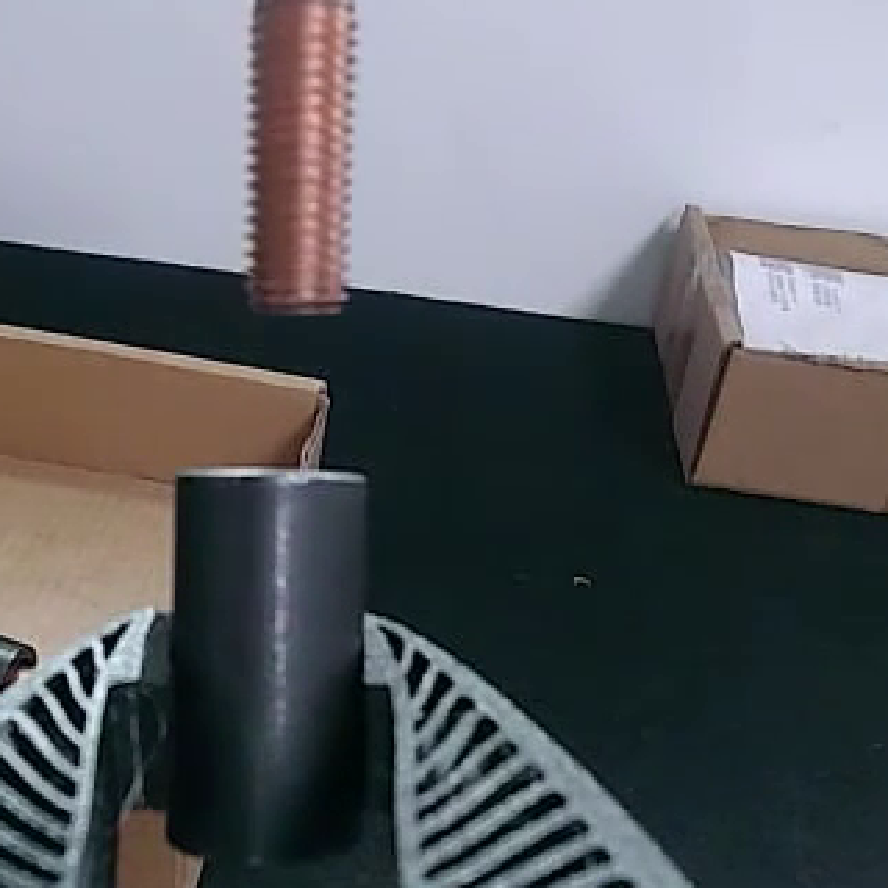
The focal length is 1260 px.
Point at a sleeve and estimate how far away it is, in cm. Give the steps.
Pixel: (270, 536)
Endpoints: (263, 864), (270, 470)
Apparent size = √((270 - 263)² + (864 - 470)²) = 394 px
Real size ≈ 3.7 cm
Distance = focal length · real size / apparent size = 1260 · 3.7 / 394 = 11.8 cm
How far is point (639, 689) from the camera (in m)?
0.33
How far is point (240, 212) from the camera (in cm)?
49.7
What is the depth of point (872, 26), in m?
0.44
